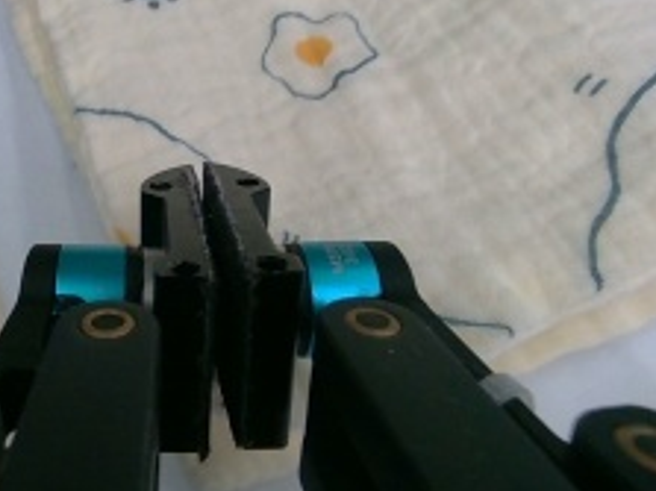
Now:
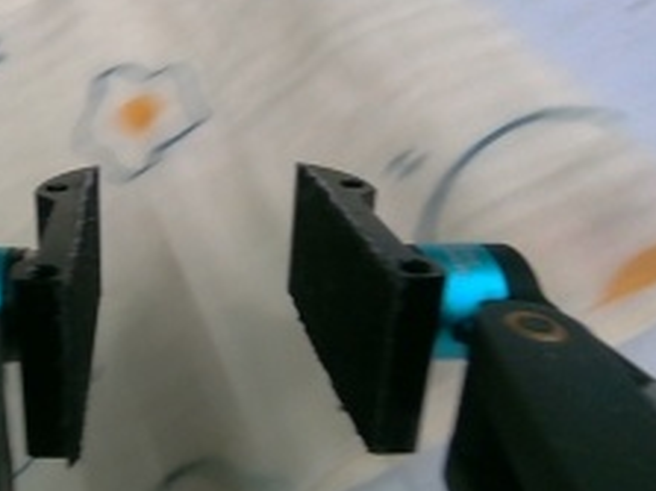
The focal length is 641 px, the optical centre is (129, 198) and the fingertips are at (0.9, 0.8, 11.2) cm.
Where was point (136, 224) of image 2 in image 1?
[326, 131]
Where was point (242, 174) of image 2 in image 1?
[422, 95]
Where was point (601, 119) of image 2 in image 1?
out of view
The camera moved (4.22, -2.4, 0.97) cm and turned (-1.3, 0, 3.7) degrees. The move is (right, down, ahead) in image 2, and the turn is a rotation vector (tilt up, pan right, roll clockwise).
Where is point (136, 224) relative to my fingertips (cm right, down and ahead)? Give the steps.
In image 1: (326, 131)
Lens distortion: small
With the camera's turn undone = (326, 131) rotated by (1.3, 0, -3.7) degrees = (321, 104)
Shift in x = 321 - 136 = 185 px
Pixels from centre = 321 - 129 = 192 px
Depth = (focal length * move right - pixels from centre * move ahead) / shift = (641 * 4.22 - 192 * 0.97) / 185 = (2705.02 - 186.24) / 185 = 2518.78 / 185 = 13.6 cm
Right of the camera = (x - centre x) * depth / focal length = (136 - 129) * 13.6 / 641 = 0.1 cm
Down from the camera = (y - centre y) * depth / focal length = (224 - 198) * 13.6 / 641 = 0.6 cm
From the fingertips = (right, down, depth) - fingertips = (0.1, 0.6, 13.6) - (0.9, 0.8, 11.2) = (-0.8, -0.2, 2.4) cm
Between the fingers? no
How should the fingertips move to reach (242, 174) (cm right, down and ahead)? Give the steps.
In image 1: (422, 95)
Lens distortion: small
With the camera's turn undone = (422, 95) rotated by (1.3, 0, -3.7) degrees = (415, 61)
Shift in x = 415 - 242 = 173 px
Pixels from centre = 415 - 129 = 286 px
Depth = (focal length * move right - pixels from centre * move ahead) / shift = (641 * 4.22 - 286 * 0.97) / 173 = (2705.02 - 277.42) / 173 = 2427.6 / 173 = 14.0 cm
Right of the camera = (x - centre x) * depth / focal length = (242 - 129) * 14.0 / 641 = 2.5 cm
Down from the camera = (y - centre y) * depth / focal length = (174 - 198) * 14.0 / 641 = -0.5 cm
From the fingertips = (right, down, depth) - fingertips = (2.5, -0.5, 14.0) - (0.9, 0.8, 11.2) = (1.6, -1.3, 2.8) cm
Between the fingers? no
